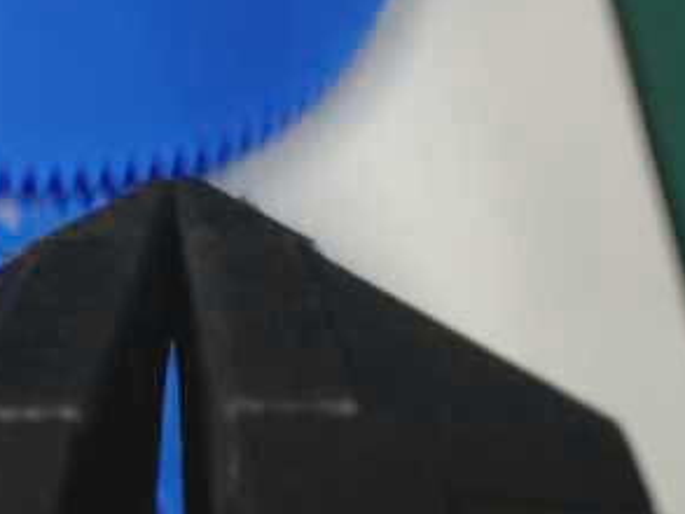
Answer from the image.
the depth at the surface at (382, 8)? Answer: 0.323 m
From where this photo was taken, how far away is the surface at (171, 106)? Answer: 0.301 m
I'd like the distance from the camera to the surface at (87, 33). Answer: 0.300 m
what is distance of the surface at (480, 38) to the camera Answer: 0.336 m
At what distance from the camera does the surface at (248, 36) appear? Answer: 0.310 m
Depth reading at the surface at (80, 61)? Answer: 0.298 m
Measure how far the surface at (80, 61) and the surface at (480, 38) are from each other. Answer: 0.091 m
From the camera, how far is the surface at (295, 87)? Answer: 0.310 m
